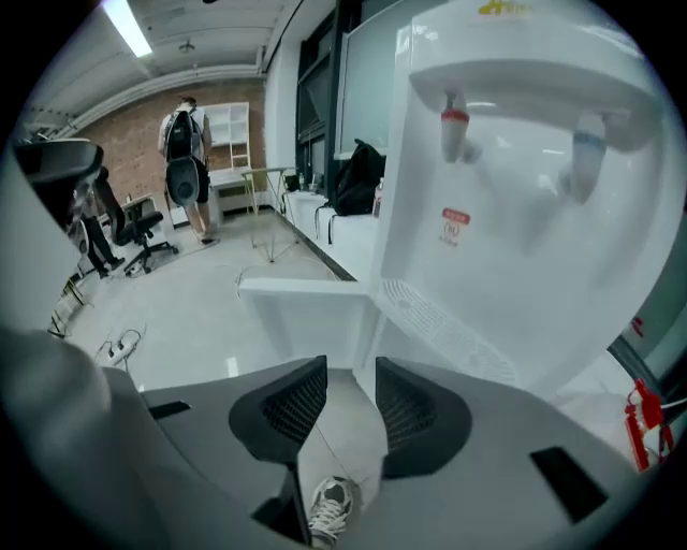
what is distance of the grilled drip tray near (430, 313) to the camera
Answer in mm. 211
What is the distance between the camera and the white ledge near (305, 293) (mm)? 322
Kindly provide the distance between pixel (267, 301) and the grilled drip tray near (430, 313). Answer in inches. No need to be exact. 13
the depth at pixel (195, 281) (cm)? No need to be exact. 92
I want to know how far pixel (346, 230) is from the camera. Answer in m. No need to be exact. 0.92
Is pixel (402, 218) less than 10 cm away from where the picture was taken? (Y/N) N
